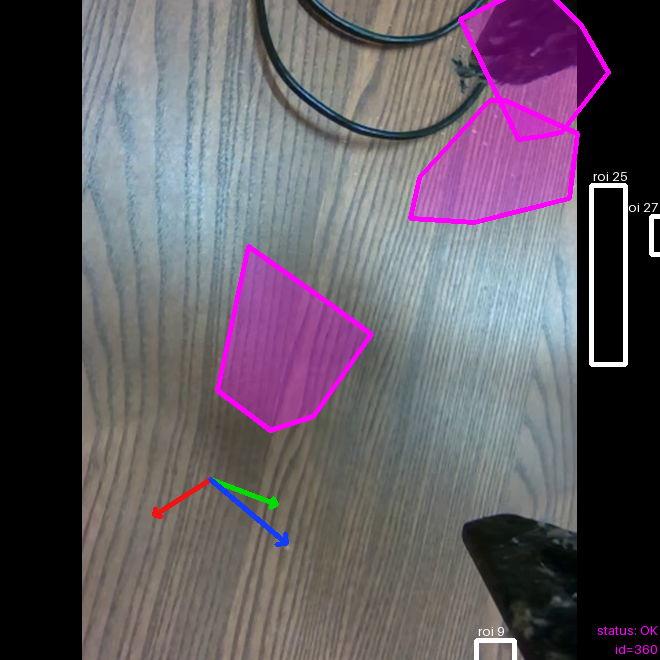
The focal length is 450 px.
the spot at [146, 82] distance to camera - 22.3 cm
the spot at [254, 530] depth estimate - 25.4 cm
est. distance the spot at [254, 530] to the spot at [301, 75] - 25.6 cm
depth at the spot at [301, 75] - 24.4 cm
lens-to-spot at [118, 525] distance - 23.5 cm
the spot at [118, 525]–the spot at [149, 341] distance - 9.5 cm
